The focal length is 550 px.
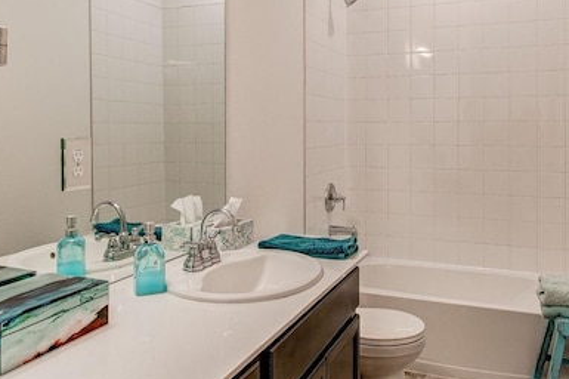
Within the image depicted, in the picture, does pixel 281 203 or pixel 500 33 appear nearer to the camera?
pixel 281 203

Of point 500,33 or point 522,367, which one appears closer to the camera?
point 522,367

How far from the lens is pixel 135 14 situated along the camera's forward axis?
66.8 inches

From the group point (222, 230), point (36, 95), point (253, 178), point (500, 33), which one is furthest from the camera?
point (500, 33)

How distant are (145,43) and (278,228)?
3.95ft

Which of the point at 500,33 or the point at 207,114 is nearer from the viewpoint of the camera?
the point at 207,114

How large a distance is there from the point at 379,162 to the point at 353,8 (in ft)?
3.46

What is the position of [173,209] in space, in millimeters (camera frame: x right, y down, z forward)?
(-393, 70, 1928)

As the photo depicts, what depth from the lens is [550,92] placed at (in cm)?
332

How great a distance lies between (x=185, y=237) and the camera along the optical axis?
6.31 feet

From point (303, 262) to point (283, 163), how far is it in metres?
0.89

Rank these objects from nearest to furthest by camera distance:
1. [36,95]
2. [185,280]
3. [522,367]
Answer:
[36,95] → [185,280] → [522,367]

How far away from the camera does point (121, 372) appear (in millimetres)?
1020

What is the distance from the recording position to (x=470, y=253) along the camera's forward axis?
3576 millimetres

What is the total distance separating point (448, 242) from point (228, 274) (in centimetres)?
221

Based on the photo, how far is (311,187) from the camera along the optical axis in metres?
3.08

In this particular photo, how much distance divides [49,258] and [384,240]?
2.68 meters

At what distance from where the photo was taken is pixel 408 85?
11.9 ft

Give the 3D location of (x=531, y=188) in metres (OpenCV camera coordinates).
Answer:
(1.50, -0.01, 3.41)

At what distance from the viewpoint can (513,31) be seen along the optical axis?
133 inches

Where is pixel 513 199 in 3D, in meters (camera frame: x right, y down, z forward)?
(1.41, 0.06, 3.46)

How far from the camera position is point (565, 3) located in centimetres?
325

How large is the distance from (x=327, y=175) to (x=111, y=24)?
197 centimetres
